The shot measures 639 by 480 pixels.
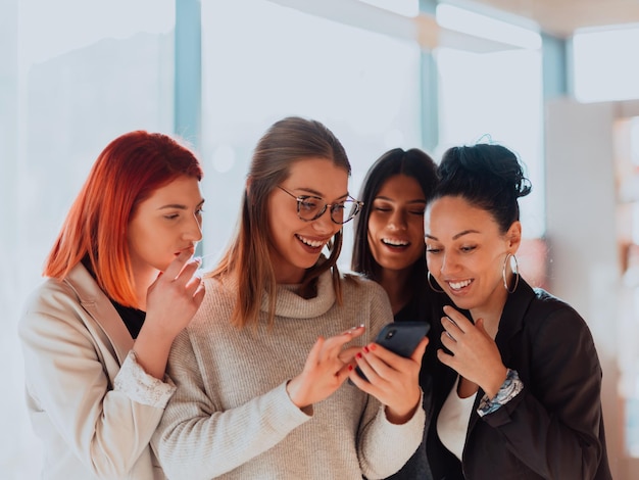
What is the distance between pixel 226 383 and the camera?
62.6 inches

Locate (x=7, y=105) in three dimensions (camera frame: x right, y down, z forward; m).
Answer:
(-0.98, -0.42, 2.39)

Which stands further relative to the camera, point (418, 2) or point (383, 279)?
point (418, 2)

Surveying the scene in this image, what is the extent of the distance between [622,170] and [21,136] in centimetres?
260

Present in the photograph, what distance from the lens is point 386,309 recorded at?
5.89 ft

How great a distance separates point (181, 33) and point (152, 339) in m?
1.90

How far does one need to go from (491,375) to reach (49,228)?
163 cm

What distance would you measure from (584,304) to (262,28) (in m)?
2.00

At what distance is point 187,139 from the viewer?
3.10 meters

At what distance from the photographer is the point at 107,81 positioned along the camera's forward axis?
2.81m

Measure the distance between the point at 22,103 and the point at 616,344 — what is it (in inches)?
107

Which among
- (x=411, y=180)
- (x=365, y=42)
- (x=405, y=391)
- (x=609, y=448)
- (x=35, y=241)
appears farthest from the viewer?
(x=365, y=42)

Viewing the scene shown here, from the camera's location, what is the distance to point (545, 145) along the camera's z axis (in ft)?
12.2

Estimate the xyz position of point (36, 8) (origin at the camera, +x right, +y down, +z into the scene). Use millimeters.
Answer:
(-937, -765, 2523)

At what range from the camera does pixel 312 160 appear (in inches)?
66.9

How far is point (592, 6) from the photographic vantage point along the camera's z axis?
15.5 feet

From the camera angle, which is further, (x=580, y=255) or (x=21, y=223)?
(x=580, y=255)

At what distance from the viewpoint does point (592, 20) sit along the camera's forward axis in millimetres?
4992

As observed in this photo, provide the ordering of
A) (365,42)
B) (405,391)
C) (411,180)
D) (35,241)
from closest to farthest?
(405,391) → (411,180) → (35,241) → (365,42)

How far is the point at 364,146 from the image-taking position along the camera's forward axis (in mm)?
4211

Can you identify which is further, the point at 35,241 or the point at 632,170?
the point at 632,170

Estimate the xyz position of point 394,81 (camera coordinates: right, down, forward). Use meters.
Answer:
(0.45, -0.96, 4.61)

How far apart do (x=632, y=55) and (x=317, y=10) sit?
7.45 ft
